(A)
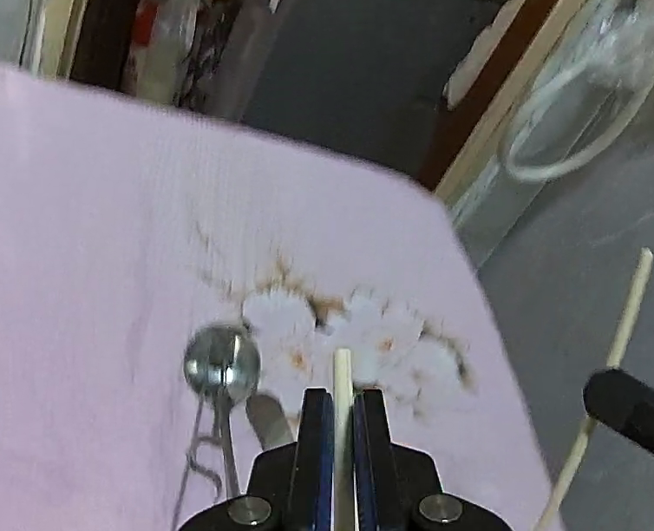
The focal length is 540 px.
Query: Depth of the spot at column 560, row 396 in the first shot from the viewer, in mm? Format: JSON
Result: {"estimate_mm": 746}
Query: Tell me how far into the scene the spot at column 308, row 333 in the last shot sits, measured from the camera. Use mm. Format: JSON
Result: {"estimate_mm": 351}
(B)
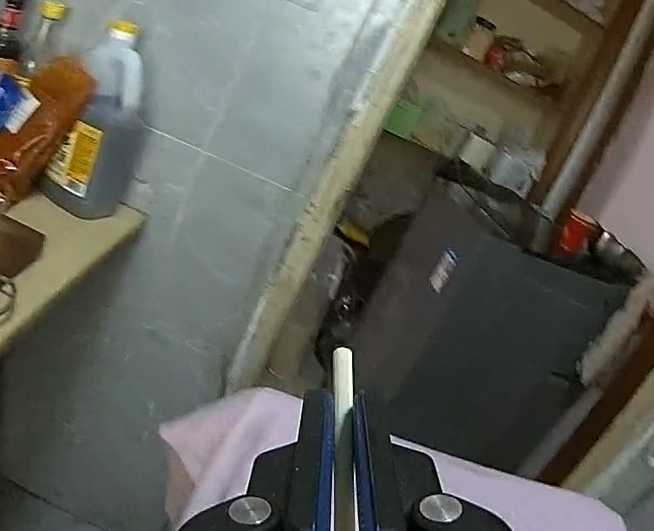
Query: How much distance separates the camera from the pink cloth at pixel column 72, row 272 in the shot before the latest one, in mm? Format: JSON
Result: {"estimate_mm": 298}
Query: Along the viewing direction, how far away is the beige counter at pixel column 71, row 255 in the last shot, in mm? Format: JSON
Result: {"estimate_mm": 566}
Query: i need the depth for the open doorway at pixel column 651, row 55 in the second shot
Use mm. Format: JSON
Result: {"estimate_mm": 1548}
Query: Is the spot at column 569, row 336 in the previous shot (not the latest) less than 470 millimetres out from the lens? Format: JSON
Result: {"estimate": false}
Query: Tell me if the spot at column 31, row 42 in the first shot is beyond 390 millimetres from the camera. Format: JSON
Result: {"estimate": true}
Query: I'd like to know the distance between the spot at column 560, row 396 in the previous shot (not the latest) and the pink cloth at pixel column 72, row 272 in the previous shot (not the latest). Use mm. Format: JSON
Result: {"estimate_mm": 707}
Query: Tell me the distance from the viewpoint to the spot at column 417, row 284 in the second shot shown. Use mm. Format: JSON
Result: {"estimate_mm": 1365}
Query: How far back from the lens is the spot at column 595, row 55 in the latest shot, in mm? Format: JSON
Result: {"estimate_mm": 1737}
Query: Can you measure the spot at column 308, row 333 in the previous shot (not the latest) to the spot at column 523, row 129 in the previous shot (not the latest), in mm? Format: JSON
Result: {"estimate_mm": 632}
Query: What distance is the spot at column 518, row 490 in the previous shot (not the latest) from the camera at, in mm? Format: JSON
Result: {"estimate_mm": 319}
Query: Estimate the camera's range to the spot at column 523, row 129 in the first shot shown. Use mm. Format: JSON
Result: {"estimate_mm": 816}
